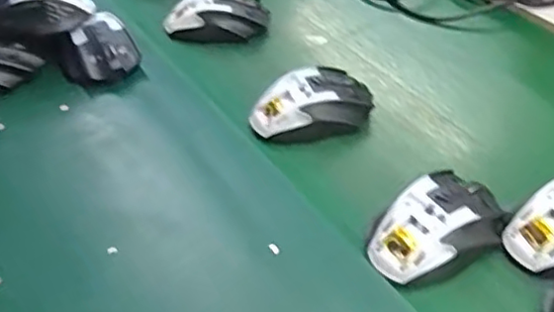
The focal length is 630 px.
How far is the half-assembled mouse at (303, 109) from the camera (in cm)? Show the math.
Endpoints: (248, 120), (372, 95)
Actual span ≈ 11.9 cm
Span in the image = sqrt((372 - 248)^2 + (120 - 95)^2) = 126 px
Depth = focal length * actual span / span in the image = 630 * 11.9 / 126 = 59.5 cm
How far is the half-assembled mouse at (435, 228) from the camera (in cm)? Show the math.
Endpoints: (373, 267), (489, 191)
Actual span ≈ 10.5 cm
Span in the image = sqrt((489 - 373)^2 + (267 - 191)^2) = 139 px
Depth = focal length * actual span / span in the image = 630 * 10.5 / 139 = 47.6 cm
